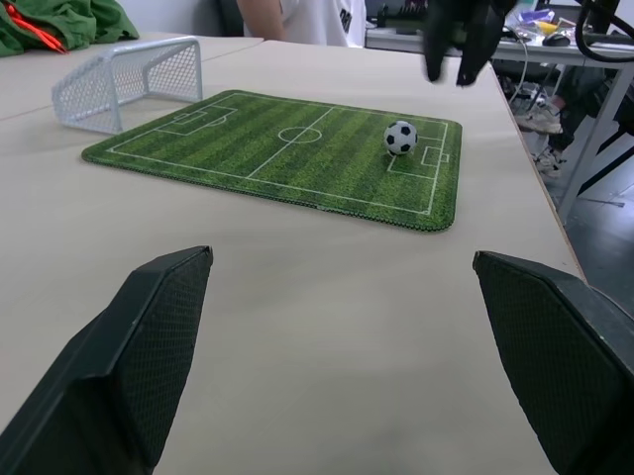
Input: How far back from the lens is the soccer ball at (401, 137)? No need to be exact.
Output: I'd say 26 cm.
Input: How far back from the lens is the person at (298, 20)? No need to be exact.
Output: I'd say 102 cm.
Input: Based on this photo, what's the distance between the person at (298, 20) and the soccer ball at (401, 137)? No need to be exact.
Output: That's roughly 92 cm.
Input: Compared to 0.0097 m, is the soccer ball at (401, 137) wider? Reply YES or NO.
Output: YES
